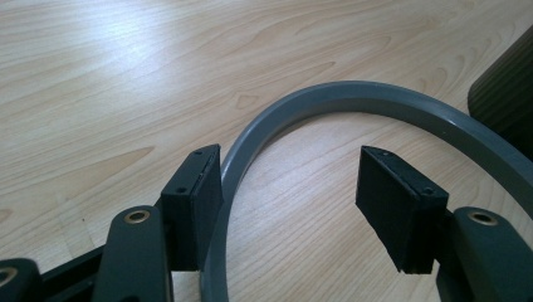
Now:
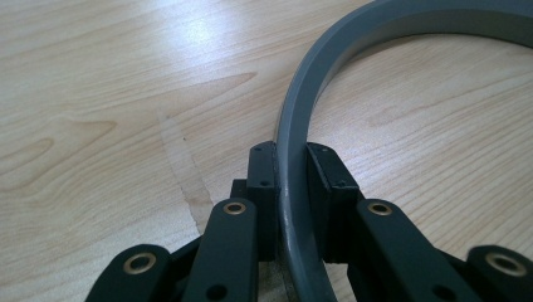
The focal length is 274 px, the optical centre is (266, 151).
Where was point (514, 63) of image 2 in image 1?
[368, 122]
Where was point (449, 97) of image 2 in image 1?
[317, 156]
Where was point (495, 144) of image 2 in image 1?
[348, 194]
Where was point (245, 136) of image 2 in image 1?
hidden
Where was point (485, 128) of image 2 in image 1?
[342, 182]
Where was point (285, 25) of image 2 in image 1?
[184, 96]
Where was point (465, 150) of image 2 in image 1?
[325, 202]
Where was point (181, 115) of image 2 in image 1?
[81, 195]
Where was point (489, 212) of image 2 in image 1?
[338, 253]
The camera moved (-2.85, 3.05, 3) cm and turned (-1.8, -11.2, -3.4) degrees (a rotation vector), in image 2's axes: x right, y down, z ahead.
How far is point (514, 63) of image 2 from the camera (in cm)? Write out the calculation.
Same point in image 1: (368, 122)
Lens distortion: small
Corrected for the turn = (368, 122) rotated by (1.8, 11.2, 3.4) degrees = (437, 118)
Shift in x = 437 - 514 = -77 px
Pixels from centre = 437 - 266 = 171 px
Depth = (focal length × move right - pixels from centre × move ahead) / shift = (274 × (-2.85) - 171 × 3) / (-77) = (-780.9 - 513) / (-77) = -1293.9 / (-77) = 16.8 cm
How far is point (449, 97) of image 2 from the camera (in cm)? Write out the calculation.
Same point in image 1: (317, 156)
Lens distortion: small
Corrected for the turn = (317, 156) rotated by (1.8, 11.2, 3.4) degrees = (375, 152)
Shift in x = 375 - 449 = -74 px
Pixels from centre = 375 - 266 = 109 px
Depth = (focal length × move right - pixels from centre × move ahead) / shift = (274 × (-2.85) - 109 × 3) / (-74) = (-780.9 - 327) / (-74) = -1107.9 / (-74) = 15.0 cm
